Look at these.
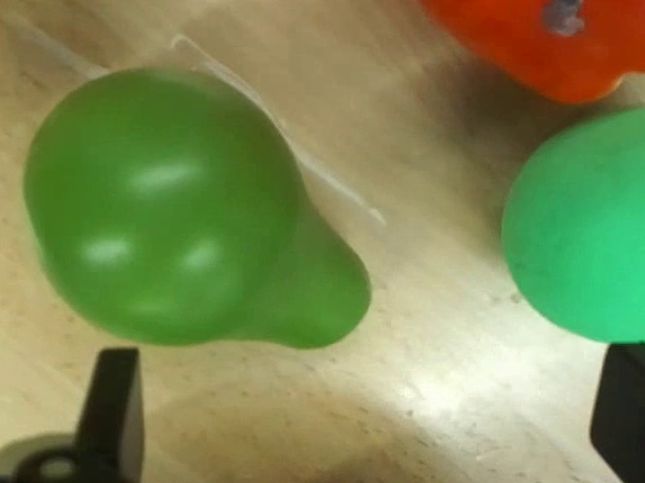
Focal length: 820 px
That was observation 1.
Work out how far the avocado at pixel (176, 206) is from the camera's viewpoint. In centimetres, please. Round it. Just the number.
18

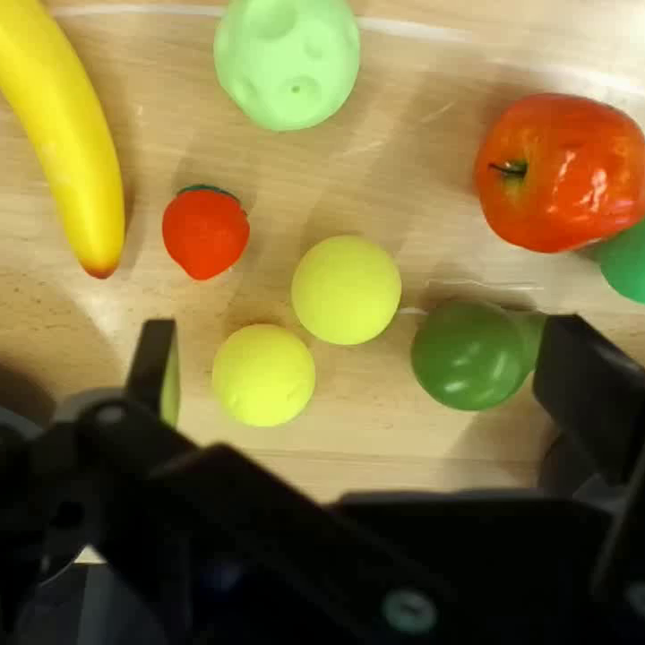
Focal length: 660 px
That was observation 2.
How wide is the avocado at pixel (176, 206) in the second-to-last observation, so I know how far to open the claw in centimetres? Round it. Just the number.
7

